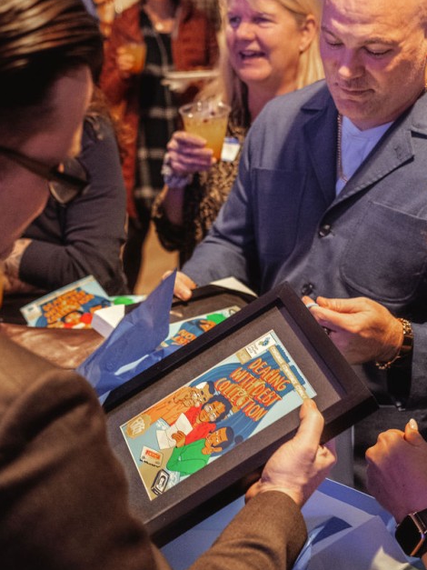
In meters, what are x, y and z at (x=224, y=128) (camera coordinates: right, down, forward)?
(0.03, -0.46, 2.57)

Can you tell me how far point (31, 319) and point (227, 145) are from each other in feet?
3.01

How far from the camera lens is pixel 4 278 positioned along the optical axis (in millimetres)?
2373

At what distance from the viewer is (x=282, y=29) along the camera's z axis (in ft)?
8.60

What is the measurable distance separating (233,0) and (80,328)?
1264 mm

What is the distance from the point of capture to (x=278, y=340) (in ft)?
4.34

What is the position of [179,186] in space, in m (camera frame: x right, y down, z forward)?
(-0.11, -0.31, 2.71)

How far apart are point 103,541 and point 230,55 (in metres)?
2.20

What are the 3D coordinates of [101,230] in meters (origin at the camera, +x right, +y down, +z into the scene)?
(-0.33, -0.16, 2.54)

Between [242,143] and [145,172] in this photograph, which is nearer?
[242,143]

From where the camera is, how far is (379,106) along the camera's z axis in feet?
6.07

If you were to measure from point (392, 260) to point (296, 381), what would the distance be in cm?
66

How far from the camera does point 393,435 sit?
4.40 feet

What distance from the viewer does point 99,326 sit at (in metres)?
1.90

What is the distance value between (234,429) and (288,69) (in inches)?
67.4

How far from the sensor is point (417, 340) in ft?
5.48

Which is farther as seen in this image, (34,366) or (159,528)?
(159,528)

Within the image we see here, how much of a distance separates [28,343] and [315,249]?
0.67 meters

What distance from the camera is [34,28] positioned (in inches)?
31.1

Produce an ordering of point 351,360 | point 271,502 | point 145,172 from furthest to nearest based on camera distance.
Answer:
point 145,172 > point 351,360 > point 271,502

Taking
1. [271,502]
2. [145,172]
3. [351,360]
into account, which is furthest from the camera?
[145,172]

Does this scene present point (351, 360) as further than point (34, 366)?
Yes

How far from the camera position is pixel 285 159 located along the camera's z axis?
81.7 inches
